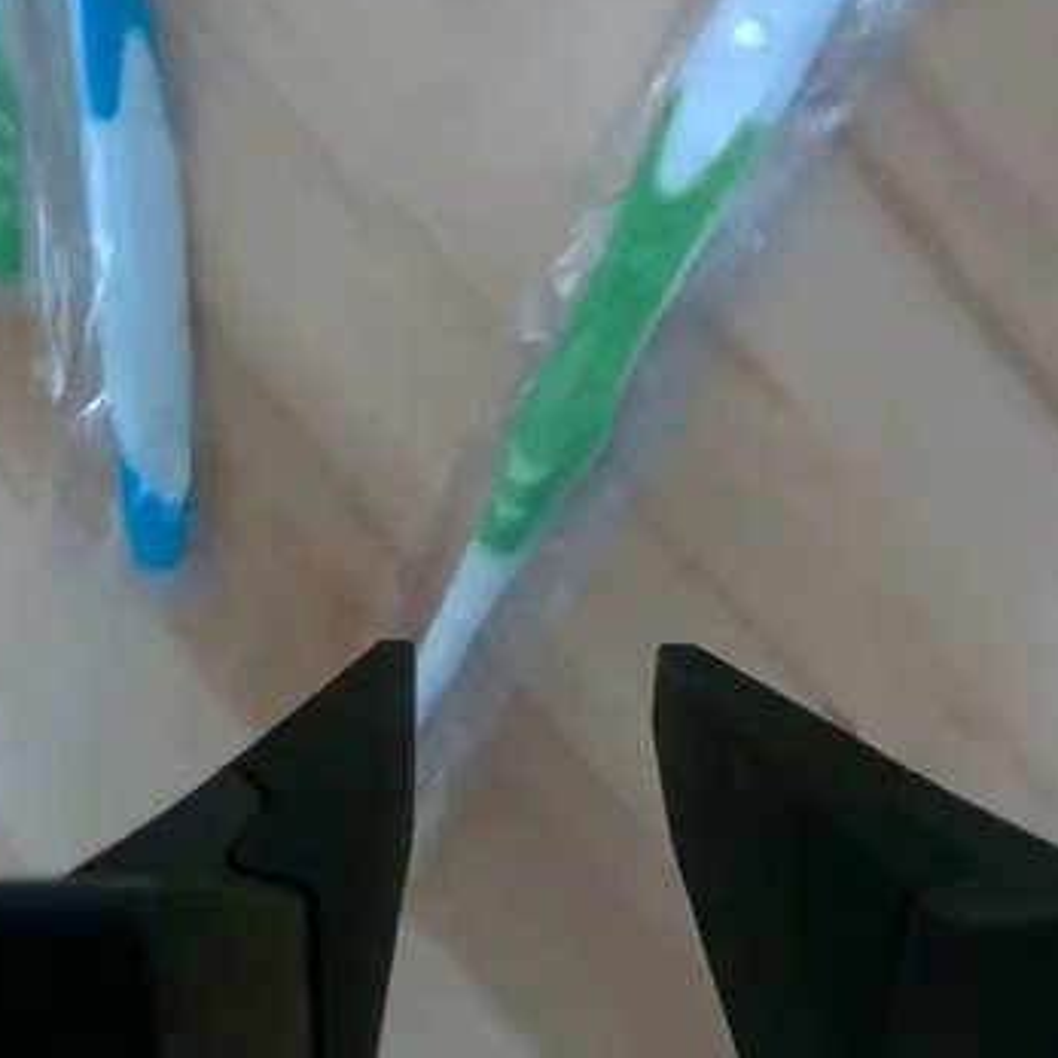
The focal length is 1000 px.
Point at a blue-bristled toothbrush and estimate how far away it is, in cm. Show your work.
Position in the image: (132, 205)
Endpoints: (97, 268), (185, 261)
Size in the image = √((185 - 97)² + (268 - 261)²) = 88 px
Physical size ≈ 1.1 cm
Distance = focal length · physical size / size in the image = 1000 · 1.1 / 88 = 12.5 cm
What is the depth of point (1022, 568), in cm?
12.5
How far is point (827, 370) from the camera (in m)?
0.125
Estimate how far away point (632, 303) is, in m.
0.122
